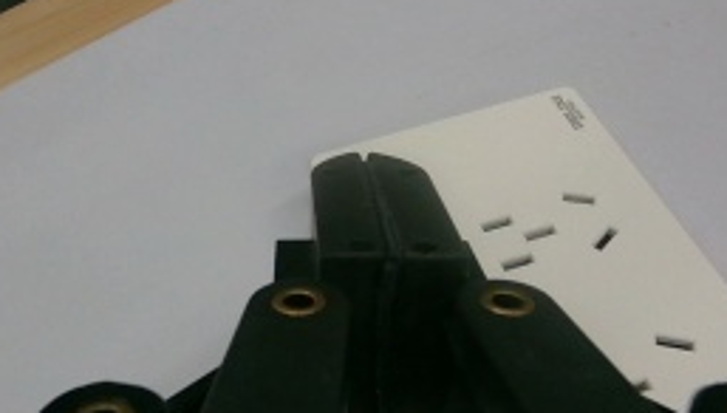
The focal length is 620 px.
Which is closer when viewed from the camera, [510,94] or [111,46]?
[510,94]

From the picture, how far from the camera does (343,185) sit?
106mm

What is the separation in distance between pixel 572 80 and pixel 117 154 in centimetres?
17.8

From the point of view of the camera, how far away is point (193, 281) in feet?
0.646

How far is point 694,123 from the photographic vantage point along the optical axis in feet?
0.725

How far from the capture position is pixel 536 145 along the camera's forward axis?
0.617 feet

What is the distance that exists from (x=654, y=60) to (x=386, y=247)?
7.77 inches

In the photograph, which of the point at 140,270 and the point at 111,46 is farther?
the point at 111,46

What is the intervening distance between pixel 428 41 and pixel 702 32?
4.14 inches

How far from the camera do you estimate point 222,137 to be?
0.238m

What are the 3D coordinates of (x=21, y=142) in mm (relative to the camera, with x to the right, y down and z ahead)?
(-143, -27, 248)

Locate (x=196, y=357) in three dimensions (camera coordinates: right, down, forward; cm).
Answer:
(-5.0, 4.6, 18.0)

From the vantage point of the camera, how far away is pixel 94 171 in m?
0.233

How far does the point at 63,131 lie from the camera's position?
24.9 cm

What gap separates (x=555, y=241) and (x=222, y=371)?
12.2 centimetres

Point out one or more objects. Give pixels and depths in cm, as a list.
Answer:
- strip (570, 247): 16.5 cm

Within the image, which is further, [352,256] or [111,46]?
[111,46]

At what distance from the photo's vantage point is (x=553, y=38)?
0.256 metres
